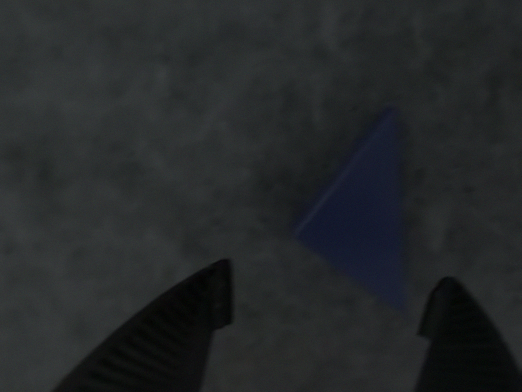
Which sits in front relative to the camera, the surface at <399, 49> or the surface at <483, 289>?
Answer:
the surface at <399, 49>
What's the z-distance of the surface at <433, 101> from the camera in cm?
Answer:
12.9 cm
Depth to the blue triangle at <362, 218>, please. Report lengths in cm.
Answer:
13.1 cm
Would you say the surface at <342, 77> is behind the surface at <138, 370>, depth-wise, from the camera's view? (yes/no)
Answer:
yes
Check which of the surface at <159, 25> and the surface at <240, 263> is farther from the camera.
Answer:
the surface at <240, 263>
